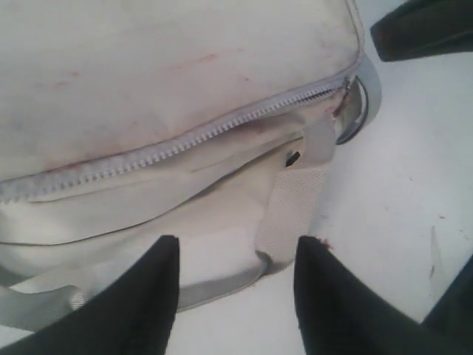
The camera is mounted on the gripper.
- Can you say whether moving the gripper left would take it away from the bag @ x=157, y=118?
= no
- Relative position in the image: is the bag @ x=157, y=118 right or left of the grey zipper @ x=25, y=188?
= right
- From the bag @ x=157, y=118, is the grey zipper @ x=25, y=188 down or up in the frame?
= down
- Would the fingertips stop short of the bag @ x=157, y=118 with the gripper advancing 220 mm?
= no
